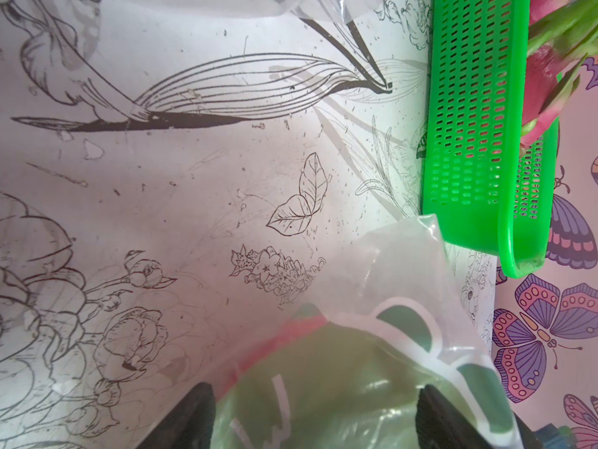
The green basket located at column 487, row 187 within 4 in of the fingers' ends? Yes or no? No.
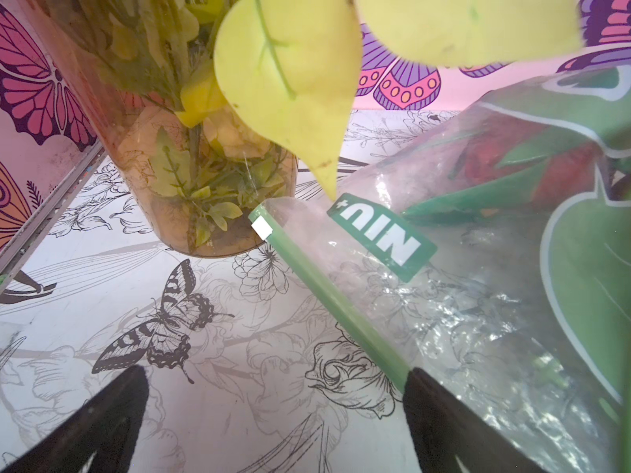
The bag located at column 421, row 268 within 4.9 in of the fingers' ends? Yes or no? Yes.
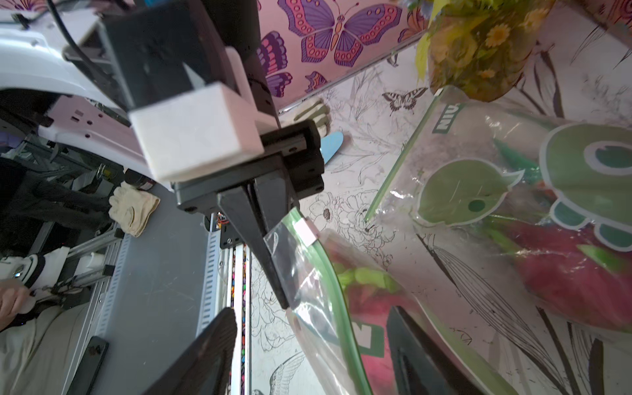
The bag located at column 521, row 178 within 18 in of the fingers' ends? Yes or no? Yes.
